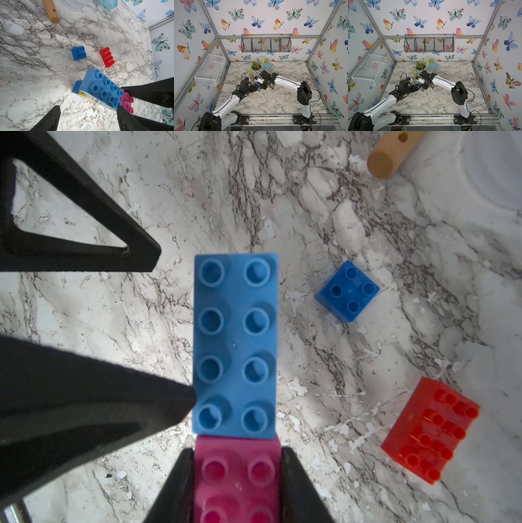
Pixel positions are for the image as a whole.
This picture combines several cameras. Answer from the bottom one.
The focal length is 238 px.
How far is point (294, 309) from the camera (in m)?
0.20
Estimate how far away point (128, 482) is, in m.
0.21
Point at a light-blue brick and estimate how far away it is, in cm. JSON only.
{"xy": [235, 342], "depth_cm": 8.3}
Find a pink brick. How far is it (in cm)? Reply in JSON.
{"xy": [237, 481], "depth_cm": 7.9}
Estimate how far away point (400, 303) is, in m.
0.19
